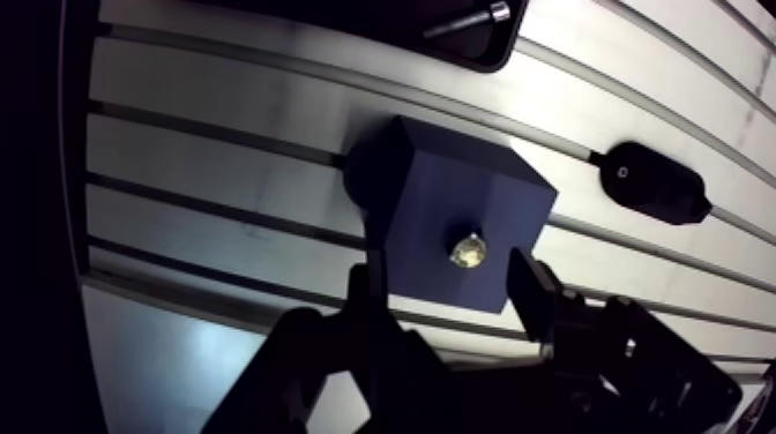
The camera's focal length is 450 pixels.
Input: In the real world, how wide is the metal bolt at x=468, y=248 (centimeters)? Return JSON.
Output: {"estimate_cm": 1.6}
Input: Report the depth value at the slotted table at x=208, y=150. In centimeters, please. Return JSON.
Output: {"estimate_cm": 25.5}
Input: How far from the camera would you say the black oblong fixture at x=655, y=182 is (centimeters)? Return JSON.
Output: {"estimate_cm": 25.6}
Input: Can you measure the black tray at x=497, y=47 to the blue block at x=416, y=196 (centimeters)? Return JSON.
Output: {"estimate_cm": 9.9}
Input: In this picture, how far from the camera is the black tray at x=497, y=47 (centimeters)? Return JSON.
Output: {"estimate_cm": 22.1}
